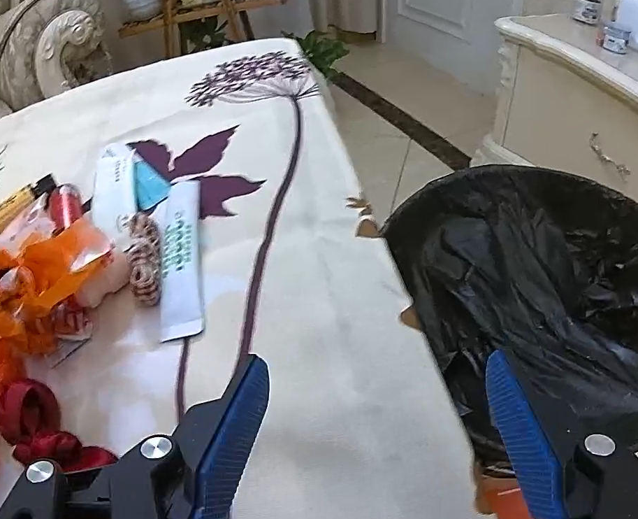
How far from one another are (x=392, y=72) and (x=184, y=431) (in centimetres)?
196.8

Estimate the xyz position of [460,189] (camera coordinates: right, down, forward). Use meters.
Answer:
(0.124, -0.062, 0.359)

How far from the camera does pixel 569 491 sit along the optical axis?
6.0 centimetres

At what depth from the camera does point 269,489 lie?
0.446 feet

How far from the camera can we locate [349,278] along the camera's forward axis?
19.5 cm

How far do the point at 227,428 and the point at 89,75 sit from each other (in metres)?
1.398

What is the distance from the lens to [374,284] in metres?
0.192

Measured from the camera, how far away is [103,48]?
1119 millimetres

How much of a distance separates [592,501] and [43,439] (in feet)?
0.564

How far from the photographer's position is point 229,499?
0.081m

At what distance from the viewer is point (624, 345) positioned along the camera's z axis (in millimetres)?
299

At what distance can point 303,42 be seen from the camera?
136.0 centimetres

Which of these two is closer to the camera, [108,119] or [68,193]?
[68,193]

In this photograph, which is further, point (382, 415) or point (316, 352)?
point (316, 352)

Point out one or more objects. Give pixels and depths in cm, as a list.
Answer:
- bin [566,287]: 35.8 cm

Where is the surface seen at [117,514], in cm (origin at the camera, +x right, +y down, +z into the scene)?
(-3.6, 4.3, 5.8)

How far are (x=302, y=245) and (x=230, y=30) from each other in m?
1.305

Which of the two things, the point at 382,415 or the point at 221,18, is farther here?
the point at 221,18
